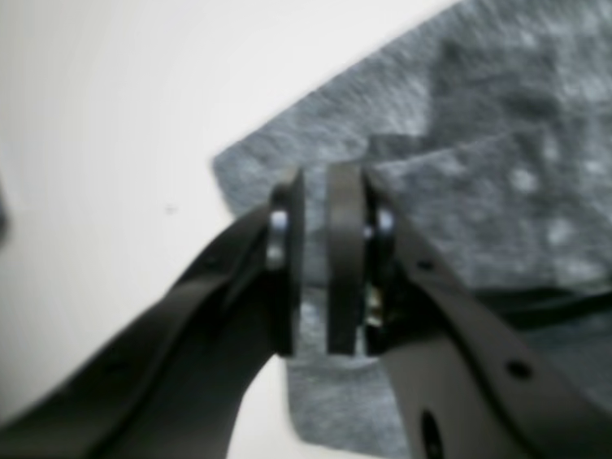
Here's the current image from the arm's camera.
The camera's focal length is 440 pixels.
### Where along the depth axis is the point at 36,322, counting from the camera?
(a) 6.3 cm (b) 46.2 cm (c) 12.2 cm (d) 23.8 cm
b

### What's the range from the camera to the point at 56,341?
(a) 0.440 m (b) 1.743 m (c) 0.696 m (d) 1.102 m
a

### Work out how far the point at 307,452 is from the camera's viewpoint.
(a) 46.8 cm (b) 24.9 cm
b

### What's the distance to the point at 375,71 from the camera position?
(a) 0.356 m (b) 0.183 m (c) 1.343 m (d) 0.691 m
b

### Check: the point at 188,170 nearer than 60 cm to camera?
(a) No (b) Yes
b

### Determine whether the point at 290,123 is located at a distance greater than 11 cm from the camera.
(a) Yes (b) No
a

